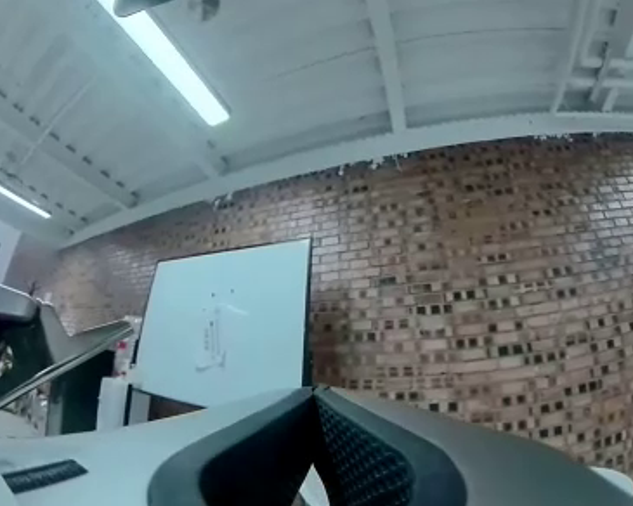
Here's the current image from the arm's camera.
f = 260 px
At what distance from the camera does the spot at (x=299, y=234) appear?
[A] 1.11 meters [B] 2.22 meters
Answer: B
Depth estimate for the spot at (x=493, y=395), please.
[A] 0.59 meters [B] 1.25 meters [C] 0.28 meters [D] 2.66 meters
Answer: B
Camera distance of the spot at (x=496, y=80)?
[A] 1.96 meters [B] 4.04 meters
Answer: A
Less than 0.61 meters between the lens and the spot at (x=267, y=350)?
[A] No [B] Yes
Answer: A
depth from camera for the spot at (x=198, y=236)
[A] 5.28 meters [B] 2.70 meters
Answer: B
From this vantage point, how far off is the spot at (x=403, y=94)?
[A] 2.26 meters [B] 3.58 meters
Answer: A
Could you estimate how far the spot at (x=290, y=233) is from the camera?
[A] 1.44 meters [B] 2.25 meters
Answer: B
